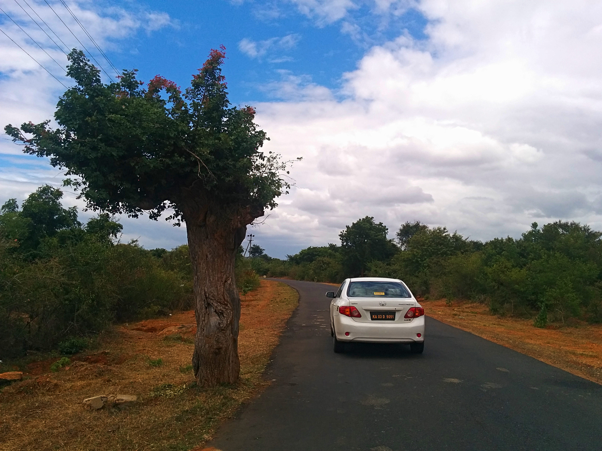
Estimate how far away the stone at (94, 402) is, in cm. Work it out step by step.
Edge pixels: (82, 404), (107, 397)
Physical span ≈ 32.7 cm
Span in the image = √((107 − 82)² + (404 − 397)²) = 26 px
Focal length ≈ 480 px
Distance from the camera = focal length × physical span / span in the image = 480 × 32.7 / 26 = 603.7 cm
